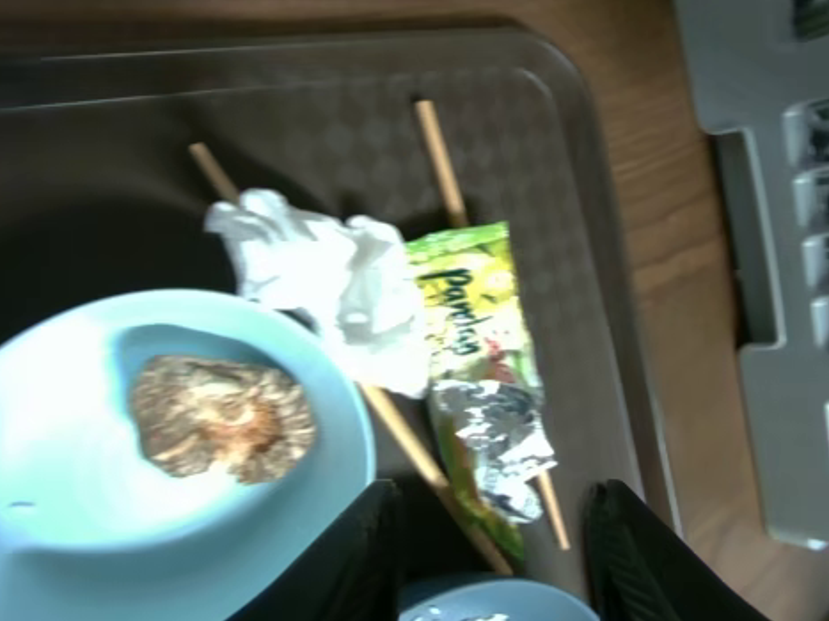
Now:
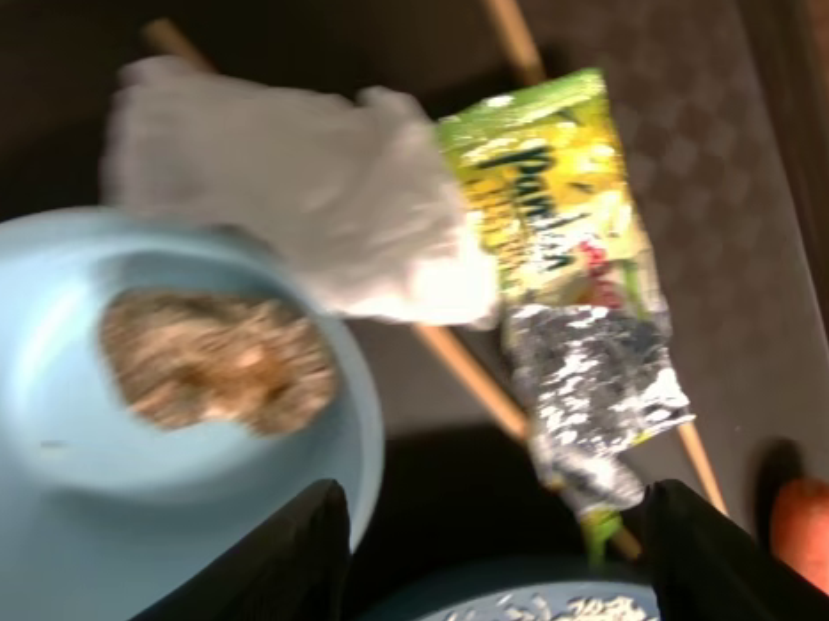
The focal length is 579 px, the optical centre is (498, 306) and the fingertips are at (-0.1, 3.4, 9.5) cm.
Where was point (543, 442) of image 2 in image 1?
[475, 475]
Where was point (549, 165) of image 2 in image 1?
[469, 281]
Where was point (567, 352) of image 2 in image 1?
[471, 415]
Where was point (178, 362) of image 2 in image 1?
[200, 418]
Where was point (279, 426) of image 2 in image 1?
[265, 475]
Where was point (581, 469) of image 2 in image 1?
[502, 493]
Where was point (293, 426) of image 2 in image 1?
[276, 475]
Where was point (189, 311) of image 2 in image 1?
[213, 375]
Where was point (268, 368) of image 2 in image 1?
[256, 426]
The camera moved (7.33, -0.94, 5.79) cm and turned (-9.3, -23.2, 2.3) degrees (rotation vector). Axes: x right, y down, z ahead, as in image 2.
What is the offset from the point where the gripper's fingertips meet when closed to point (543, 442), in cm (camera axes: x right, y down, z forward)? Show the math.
Same point in image 1: (475, 475)
Lens distortion: small
Corrected for the turn = (475, 475) rotated by (9.3, 23.2, -2.3) degrees = (722, 380)
Disparity in x = 722 − 543 = 179 px
Pixels from centre = 722 − 498 = 224 px
Depth = (focal length × move right − pixels from centre × move ahead) ÷ disparity = (579 × 7.33 − 224 × 5.79) ÷ 179 = (4244.07 − 1296.96) ÷ 179 = 2947.11 ÷ 179 = 16.5 cm
Right of the camera = (x − centre x) × depth ÷ focal length = (543 − 498) × 16.5 ÷ 579 = 1.3 cm
Down from the camera = (y − centre y) × depth ÷ focal length = (442 − 306) × 16.5 ÷ 579 = 3.9 cm
Offset = (right, down, depth) − fingertips = (1.3, 3.9, 16.5) − (-0.1, 3.4, 9.5) = (1.4, 0.5, 7.0) cm
Between the fingers? no
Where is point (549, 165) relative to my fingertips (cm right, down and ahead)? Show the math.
Same point in image 1: (469, 281)
Lens distortion: small
Corrected for the turn = (469, 281) rotated by (9.3, 23.2, -2.3) degrees = (712, 175)
Disparity in x = 712 − 549 = 163 px
Pixels from centre = 712 − 498 = 214 px
Depth = (focal length × move right − pixels from centre × move ahead) ÷ disparity = (579 × 7.33 − 214 × 5.79) ÷ 163 = (4244.07 − 1239.06) ÷ 163 = 3005.01 ÷ 163 = 18.4 cm
Right of the camera = (x − centre x) × depth ÷ focal length = (549 − 498) × 18.4 ÷ 579 = 1.6 cm
Down from the camera = (y − centre y) × depth ÷ focal length = (165 − 306) × 18.4 ÷ 579 = -4.5 cm
Offset = (right, down, depth) − fingertips = (1.6, -4.5, 18.4) − (-0.1, 3.4, 9.5) = (1.7, -7.9, 8.9) cm
Between the fingers? no
